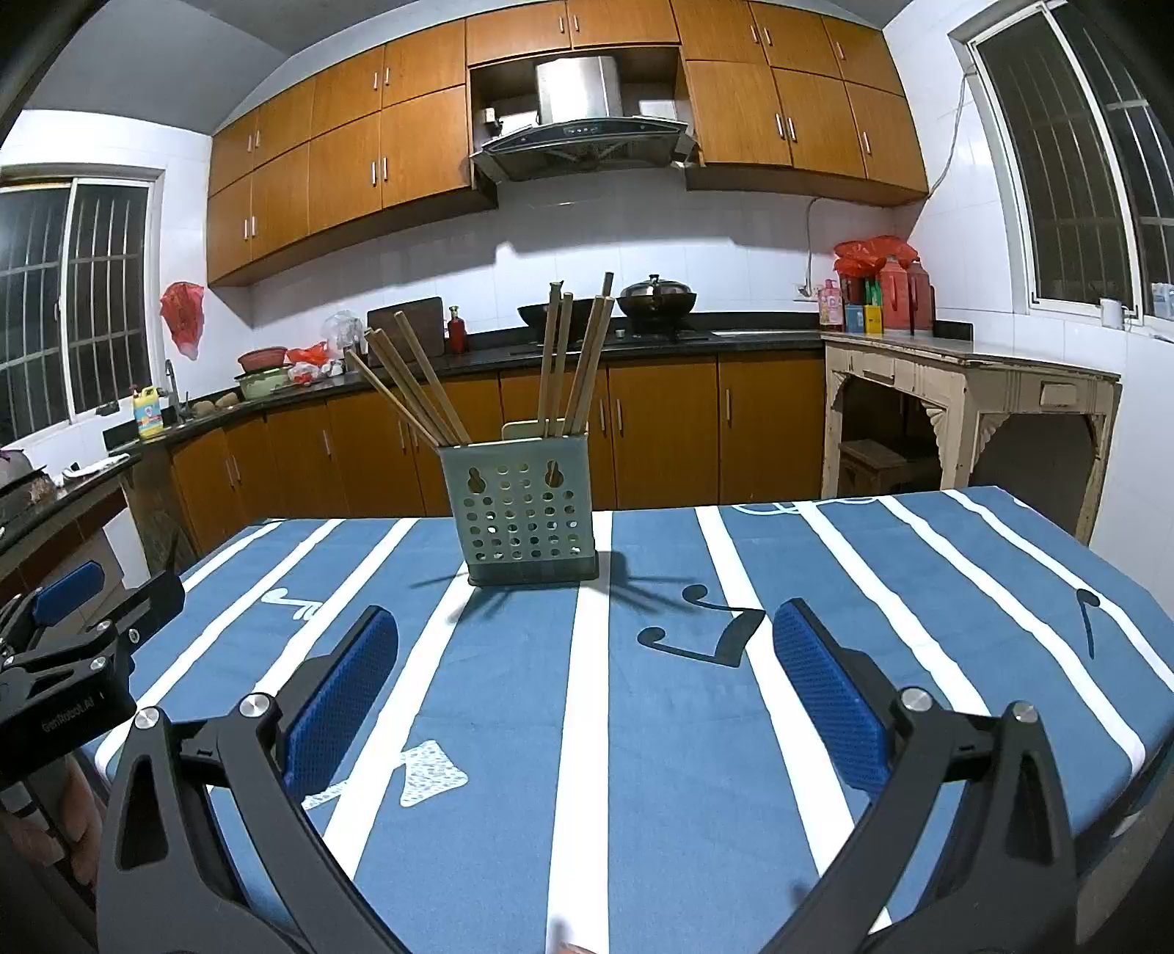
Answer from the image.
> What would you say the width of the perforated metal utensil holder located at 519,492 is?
4.9 inches.
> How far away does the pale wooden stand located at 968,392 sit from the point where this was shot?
25.6 inches.
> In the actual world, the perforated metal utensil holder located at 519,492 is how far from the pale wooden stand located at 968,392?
34.5 inches.
